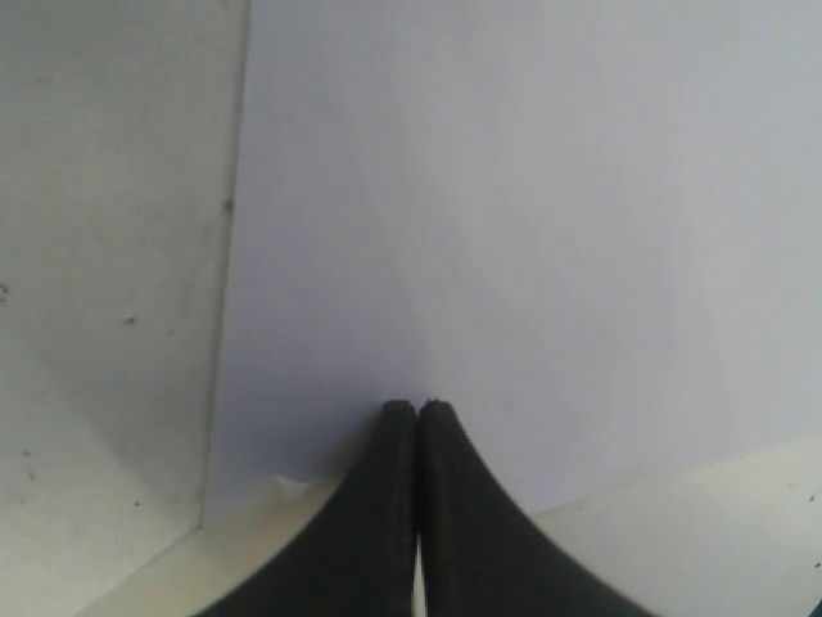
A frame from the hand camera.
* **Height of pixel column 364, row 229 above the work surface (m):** 0.00
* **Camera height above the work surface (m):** 0.10
